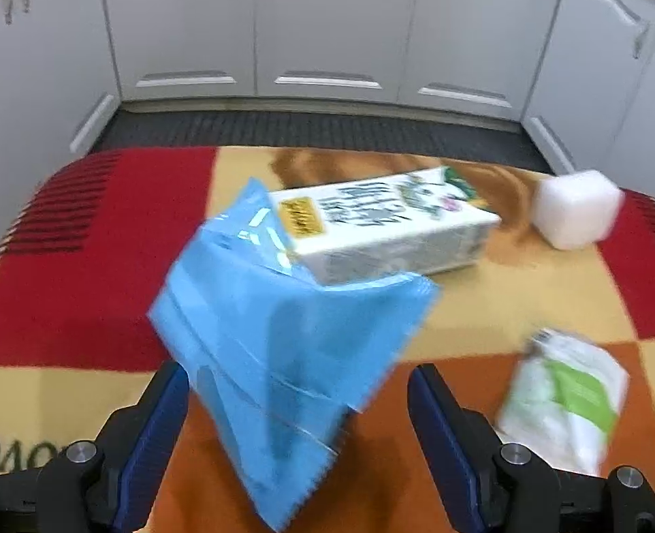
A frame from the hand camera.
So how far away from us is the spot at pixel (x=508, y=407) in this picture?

It's 166 mm away.

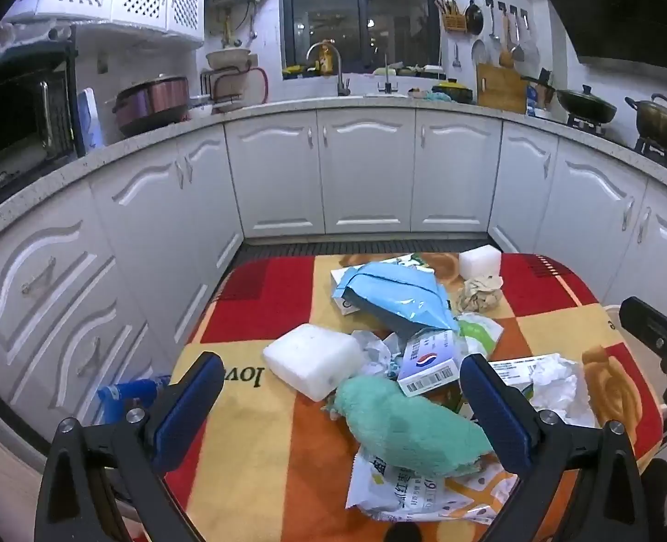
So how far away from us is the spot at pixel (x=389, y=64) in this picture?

It's 1518 mm away.

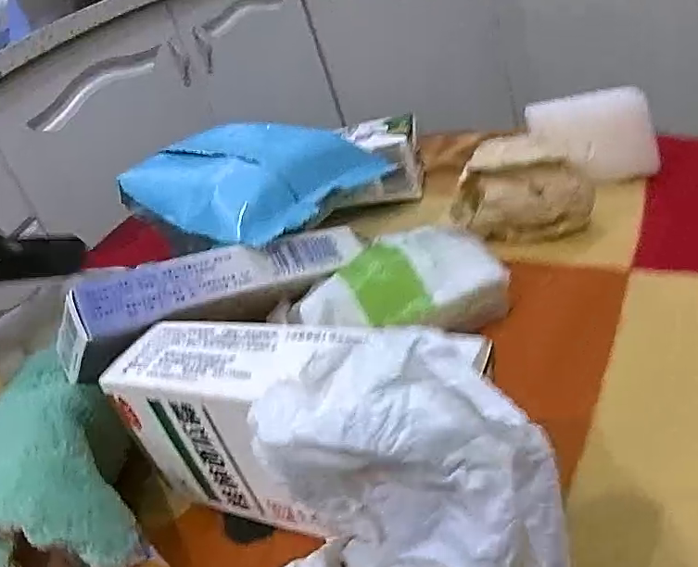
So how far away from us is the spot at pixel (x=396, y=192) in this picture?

It's 289 mm away.

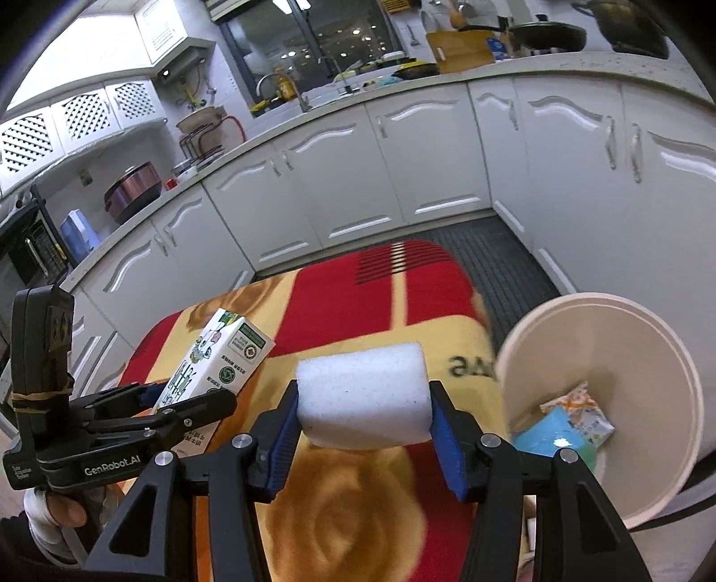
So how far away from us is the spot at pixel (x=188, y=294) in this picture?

It's 1041 mm away.

